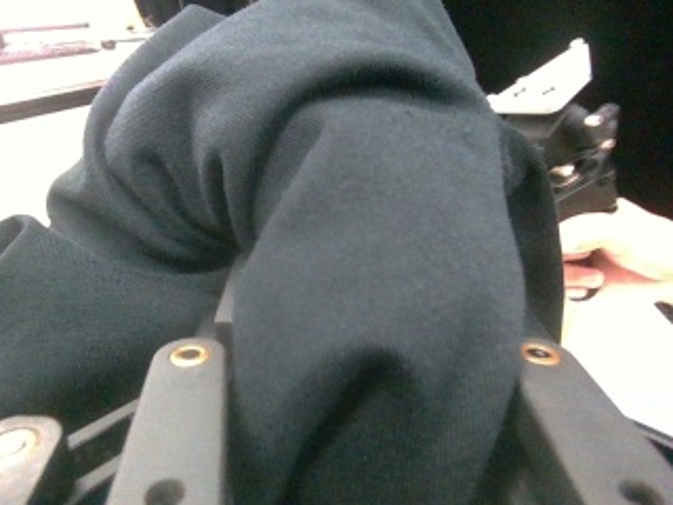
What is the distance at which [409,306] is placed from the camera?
6.3cm

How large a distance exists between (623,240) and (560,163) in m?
0.071

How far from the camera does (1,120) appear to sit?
0.963 metres

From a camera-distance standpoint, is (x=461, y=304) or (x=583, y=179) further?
(x=583, y=179)

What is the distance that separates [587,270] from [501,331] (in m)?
0.325

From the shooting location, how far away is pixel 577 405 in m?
0.065

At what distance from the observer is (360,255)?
66mm

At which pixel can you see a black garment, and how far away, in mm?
(322, 211), 69 mm

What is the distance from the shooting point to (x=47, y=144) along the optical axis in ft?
4.241

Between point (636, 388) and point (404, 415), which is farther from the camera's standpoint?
point (636, 388)

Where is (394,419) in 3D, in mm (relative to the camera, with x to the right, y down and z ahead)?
(8, 22, 62)

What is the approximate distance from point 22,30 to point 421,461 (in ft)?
6.694

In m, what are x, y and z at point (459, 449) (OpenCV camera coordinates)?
(0.016, 0.027, 0.063)

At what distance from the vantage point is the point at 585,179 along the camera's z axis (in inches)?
12.22

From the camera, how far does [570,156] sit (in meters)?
0.308

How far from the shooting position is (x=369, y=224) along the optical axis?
0.222ft

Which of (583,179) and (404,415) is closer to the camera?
(404,415)

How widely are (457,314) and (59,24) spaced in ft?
6.820
